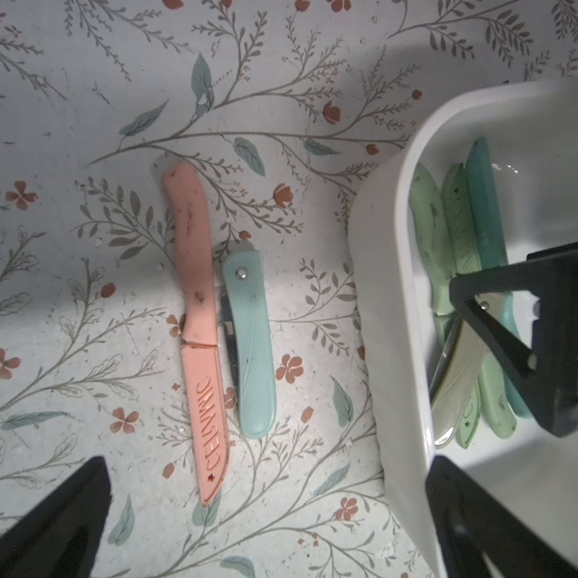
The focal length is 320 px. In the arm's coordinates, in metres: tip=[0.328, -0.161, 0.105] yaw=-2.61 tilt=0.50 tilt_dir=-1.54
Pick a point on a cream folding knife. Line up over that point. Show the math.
Cream folding knife: pixel (461, 370)
Going straight down, the gripper lands at: (227, 381)
Offset right in the picture ≈ 0.148 m
Offset up in the picture ≈ -0.003 m
Picture right, in the arm's axes = (cos(yaw), sin(yaw)) = (cos(-2.61), sin(-2.61)) = (-0.862, -0.507)
Picture up, in the arm's axes = (-sin(yaw), cos(yaw)) = (0.507, -0.862)
Move = offset right × picture right + offset up × picture up = 0.148 × (-0.862, -0.507) + (-0.003) × (0.507, -0.862) = (-0.129, -0.072) m
Target = tip + move = (0.328, -0.161) + (-0.129, -0.072) = (0.199, -0.233) m
Length of the move = √((-0.129)² + (-0.072)²) = 0.148 m
Already lined up (within 0.02 m)? 0.148 ≥ 0.02, so no
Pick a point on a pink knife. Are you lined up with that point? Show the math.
Pink knife: pixel (198, 325)
Going straight down, the gripper lands at: (227, 381)
Offset right in the picture ≈ -0.016 m
Offset up in the picture ≈ 0.030 m
Picture right, in the arm's axes = (cos(yaw), sin(yaw)) = (cos(-2.61), sin(-2.61)) = (-0.862, -0.507)
Picture up, in the arm's axes = (-sin(yaw), cos(yaw)) = (0.507, -0.862)
Move = offset right × picture right + offset up × picture up = -0.016 × (-0.862, -0.507) + 0.030 × (0.507, -0.862) = (0.029, -0.018) m
Target = tip + move = (0.328, -0.161) + (0.029, -0.018) = (0.357, -0.179) m
Length of the move = √(0.029² + (-0.018)²) = 0.034 m
Lined up (within 0.02 m)? 0.034 ≥ 0.02, so no
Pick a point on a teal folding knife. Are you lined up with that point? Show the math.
Teal folding knife: pixel (250, 350)
Going straight down, the gripper lands at: (227, 381)
Offset right in the picture ≈ 0.011 m
Offset up in the picture ≈ 0.017 m
Picture right, in the arm's axes = (cos(yaw), sin(yaw)) = (cos(-2.61), sin(-2.61)) = (-0.862, -0.507)
Picture up, in the arm's axes = (-sin(yaw), cos(yaw)) = (0.507, -0.862)
Move = offset right × picture right + offset up × picture up = 0.011 × (-0.862, -0.507) + 0.017 × (0.507, -0.862) = (-0.001, -0.020) m
Target = tip + move = (0.328, -0.161) + (-0.001, -0.020) = (0.327, -0.181) m
Length of the move = √((-0.001)² + (-0.020)²) = 0.02002 m
Lined up (within 0.02 m)? 0.02002 ≥ 0.02, so no
